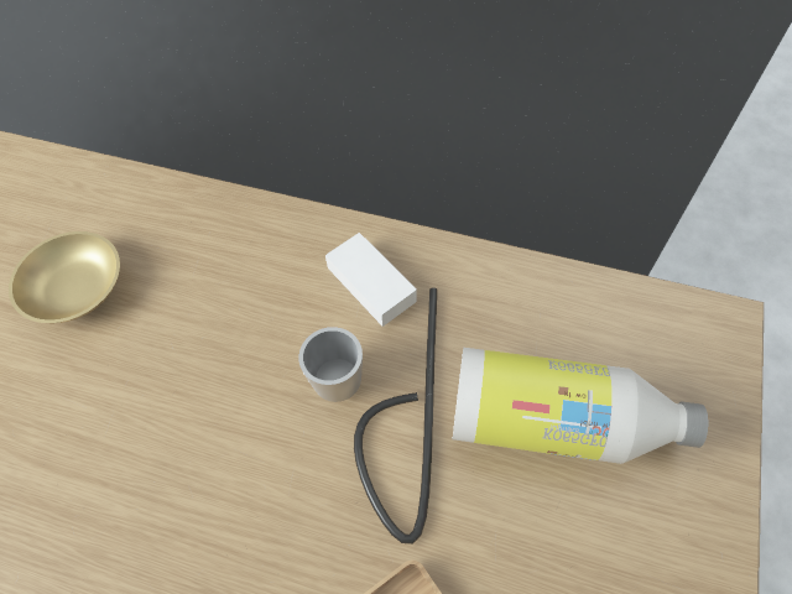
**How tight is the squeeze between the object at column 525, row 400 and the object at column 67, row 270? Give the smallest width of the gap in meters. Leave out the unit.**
0.293

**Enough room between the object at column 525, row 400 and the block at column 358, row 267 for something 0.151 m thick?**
No.

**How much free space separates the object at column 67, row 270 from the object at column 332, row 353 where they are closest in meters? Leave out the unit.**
0.179

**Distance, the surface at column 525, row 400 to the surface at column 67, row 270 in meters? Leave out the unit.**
0.409

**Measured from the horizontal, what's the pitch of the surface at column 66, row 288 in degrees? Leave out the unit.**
0

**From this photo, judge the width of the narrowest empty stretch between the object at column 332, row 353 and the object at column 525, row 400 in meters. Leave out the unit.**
0.072

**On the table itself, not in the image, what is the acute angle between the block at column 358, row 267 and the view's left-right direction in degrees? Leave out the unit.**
50

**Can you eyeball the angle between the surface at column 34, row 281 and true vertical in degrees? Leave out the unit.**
49

